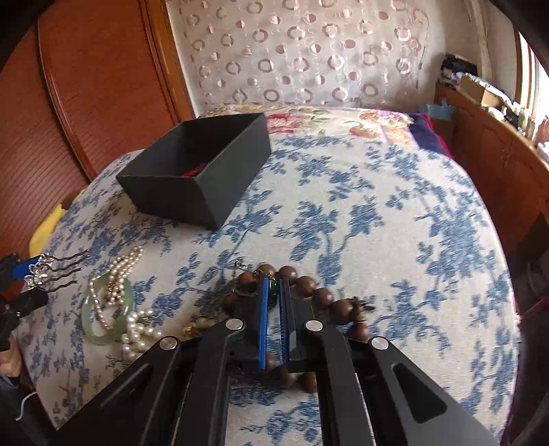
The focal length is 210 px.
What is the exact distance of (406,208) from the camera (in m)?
0.162

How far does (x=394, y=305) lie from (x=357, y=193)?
0.107 m

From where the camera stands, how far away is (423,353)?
0.088 meters

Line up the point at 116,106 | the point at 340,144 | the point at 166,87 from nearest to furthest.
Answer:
the point at 340,144, the point at 116,106, the point at 166,87

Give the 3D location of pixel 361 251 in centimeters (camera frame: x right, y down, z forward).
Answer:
(6.4, 1.4, 14.4)

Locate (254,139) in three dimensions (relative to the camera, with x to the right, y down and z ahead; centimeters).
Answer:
(-1.9, -9.0, 19.5)

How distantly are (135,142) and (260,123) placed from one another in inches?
42.06

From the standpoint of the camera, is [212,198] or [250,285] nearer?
[250,285]

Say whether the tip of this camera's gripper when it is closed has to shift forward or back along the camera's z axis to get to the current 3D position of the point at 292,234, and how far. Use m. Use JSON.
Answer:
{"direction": "forward", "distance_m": 0.034}

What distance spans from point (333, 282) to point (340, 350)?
0.072 m

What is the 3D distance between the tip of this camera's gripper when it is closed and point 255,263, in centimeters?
2.9

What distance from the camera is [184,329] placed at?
0.123 meters

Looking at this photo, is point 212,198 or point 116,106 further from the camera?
point 116,106

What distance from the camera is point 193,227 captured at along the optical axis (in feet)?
0.609

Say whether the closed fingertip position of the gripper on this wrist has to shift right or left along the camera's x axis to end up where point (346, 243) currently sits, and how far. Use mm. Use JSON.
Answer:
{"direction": "right", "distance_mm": 53}

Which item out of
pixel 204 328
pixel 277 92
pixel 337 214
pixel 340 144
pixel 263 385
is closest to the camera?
pixel 263 385

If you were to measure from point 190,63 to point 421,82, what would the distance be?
88.77 inches

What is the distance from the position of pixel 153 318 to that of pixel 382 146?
30.8 centimetres

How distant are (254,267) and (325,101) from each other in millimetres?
2033

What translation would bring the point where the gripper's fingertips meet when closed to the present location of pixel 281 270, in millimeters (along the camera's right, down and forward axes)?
(4, -11, 8)

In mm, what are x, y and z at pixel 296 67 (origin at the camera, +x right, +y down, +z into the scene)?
(208, -1469, 1474)

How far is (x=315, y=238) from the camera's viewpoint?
0.517 feet

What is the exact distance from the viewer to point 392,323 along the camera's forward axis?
107 millimetres

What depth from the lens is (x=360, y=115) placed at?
99.8 cm

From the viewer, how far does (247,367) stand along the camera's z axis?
2.56 inches

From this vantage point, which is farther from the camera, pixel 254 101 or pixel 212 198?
pixel 254 101

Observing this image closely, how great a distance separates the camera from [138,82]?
765 mm
